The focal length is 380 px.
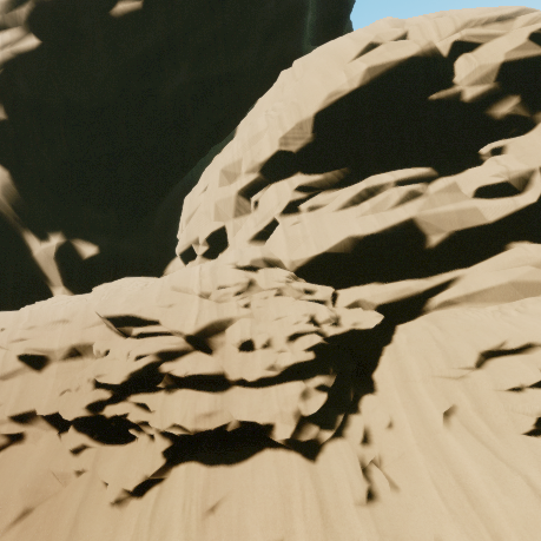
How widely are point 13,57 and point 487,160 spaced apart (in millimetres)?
26463

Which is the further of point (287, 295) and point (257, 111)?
point (257, 111)

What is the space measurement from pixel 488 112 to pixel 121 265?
19264mm

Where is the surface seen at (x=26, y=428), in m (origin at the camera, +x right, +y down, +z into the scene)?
(-7.49, 4.81, 10.99)

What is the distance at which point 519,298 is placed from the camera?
40.7 ft

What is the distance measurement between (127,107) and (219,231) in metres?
15.2

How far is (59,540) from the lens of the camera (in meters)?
8.12

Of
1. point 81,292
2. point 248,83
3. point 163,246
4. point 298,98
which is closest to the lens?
point 298,98

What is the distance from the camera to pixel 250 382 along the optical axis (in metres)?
9.96

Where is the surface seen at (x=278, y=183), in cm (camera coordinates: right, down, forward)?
(25, -355, 1516)

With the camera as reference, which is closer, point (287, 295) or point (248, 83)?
point (287, 295)

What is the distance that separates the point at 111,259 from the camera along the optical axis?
71.9ft

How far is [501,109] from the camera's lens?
1462cm

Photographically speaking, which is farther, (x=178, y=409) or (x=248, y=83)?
(x=248, y=83)

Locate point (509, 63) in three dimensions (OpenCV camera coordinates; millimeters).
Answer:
(8576, -7589, 14409)

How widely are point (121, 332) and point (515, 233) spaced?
1338cm

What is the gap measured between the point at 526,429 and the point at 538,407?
57 cm

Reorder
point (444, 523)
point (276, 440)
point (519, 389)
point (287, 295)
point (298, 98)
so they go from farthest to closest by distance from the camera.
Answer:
point (298, 98), point (287, 295), point (519, 389), point (276, 440), point (444, 523)

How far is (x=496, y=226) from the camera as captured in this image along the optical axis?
13.6 metres

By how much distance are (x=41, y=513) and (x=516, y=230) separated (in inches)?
650

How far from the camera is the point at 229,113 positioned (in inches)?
1125

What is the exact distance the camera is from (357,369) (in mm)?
11593

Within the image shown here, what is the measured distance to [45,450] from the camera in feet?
34.5
